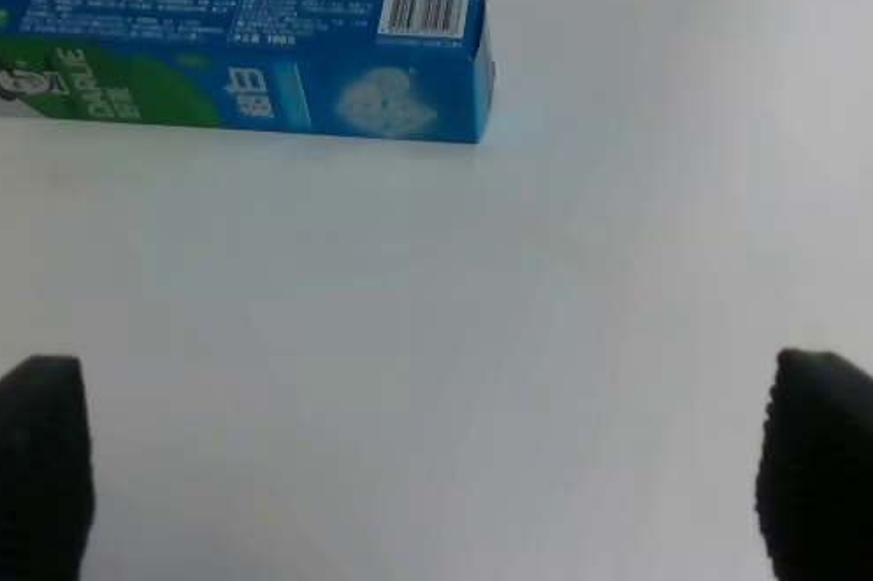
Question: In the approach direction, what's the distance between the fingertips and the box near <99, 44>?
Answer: 0.335 m from the fingertips.

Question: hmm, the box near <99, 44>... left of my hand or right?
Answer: That's left.

